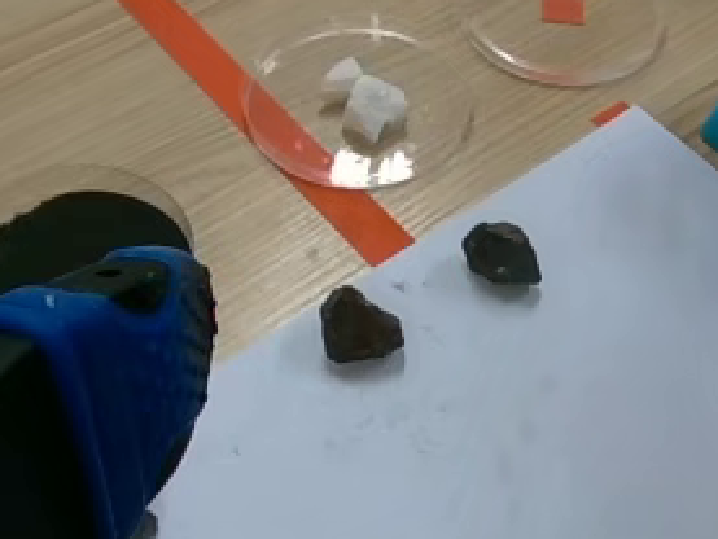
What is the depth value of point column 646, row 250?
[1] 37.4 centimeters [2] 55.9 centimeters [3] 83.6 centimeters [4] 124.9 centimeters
[1] 37.4 centimeters
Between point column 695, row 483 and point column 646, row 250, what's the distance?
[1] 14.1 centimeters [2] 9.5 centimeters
[2] 9.5 centimeters
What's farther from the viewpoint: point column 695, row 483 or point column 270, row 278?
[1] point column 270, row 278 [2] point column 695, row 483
[1] point column 270, row 278
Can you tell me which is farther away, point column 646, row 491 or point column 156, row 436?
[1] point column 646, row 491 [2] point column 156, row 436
[1] point column 646, row 491
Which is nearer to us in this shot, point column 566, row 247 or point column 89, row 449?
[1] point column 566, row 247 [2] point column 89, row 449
[2] point column 89, row 449
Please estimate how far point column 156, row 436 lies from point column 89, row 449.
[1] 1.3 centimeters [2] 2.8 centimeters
[1] 1.3 centimeters
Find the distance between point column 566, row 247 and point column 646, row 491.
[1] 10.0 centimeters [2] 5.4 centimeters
[1] 10.0 centimeters
